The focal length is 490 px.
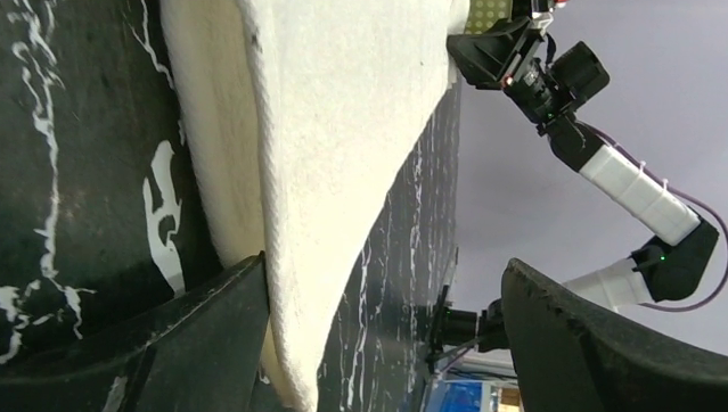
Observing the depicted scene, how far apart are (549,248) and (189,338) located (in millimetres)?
1044

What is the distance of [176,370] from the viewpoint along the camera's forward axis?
89 millimetres

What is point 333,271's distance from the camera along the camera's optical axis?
20.7 cm

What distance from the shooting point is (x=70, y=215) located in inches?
3.76

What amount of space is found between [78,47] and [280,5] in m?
0.069

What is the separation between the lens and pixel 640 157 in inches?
37.00

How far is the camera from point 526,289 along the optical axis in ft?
0.386

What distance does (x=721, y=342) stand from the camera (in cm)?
99.7

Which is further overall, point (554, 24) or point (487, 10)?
point (554, 24)

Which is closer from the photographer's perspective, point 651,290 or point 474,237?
point 651,290

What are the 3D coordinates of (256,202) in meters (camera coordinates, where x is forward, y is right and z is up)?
(0.133, -0.028, 0.001)

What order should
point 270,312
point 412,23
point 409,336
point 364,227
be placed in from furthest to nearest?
point 409,336, point 412,23, point 364,227, point 270,312

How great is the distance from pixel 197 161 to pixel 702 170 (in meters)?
1.054

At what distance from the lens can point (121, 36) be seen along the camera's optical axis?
10.5 cm

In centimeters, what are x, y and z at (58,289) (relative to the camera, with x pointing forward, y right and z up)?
(9.5, -5.7, -1.6)

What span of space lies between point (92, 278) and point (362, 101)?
6.70 inches

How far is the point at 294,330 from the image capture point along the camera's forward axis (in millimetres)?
156

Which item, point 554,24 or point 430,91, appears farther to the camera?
point 554,24

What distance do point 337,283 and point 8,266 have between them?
5.53 inches

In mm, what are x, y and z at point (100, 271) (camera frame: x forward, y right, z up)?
(104, -54, -14)

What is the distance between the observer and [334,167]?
0.681ft

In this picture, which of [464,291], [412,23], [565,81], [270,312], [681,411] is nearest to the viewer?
[681,411]

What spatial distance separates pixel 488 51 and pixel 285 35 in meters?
0.521
